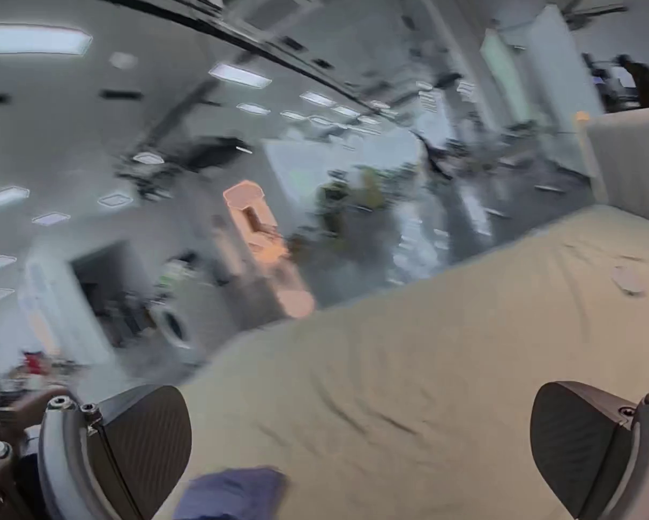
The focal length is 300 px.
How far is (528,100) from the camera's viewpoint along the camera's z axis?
9.285ft

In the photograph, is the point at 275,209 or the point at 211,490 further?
the point at 275,209

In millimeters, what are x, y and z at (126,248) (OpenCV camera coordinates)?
(-5163, -211, 6894)

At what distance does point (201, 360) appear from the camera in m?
2.885

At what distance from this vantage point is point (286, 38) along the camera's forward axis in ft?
21.208

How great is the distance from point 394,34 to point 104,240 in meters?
9.176

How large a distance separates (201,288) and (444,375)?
9.237 feet

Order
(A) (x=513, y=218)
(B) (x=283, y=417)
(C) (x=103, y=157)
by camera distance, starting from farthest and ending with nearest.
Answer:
(C) (x=103, y=157)
(A) (x=513, y=218)
(B) (x=283, y=417)

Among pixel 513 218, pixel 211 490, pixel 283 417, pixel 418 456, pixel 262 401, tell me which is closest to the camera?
pixel 418 456

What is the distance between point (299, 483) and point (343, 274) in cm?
354.6

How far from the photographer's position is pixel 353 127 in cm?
751.0

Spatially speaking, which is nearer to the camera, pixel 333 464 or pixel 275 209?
pixel 333 464

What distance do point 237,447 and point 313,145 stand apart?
819.1 centimetres

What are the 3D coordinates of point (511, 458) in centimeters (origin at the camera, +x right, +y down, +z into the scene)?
(27.3, 31.2, 34.4)

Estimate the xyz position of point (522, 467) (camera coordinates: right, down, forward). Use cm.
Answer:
(27.7, 31.5, 31.6)

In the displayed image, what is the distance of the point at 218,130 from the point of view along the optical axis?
811.0cm

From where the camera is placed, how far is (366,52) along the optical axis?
22.762ft

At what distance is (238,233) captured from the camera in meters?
8.837

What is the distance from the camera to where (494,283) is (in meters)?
0.859

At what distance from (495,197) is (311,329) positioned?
3340mm

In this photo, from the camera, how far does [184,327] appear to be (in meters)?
2.818

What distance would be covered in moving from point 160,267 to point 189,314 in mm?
5542

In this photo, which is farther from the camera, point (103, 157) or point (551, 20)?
point (103, 157)
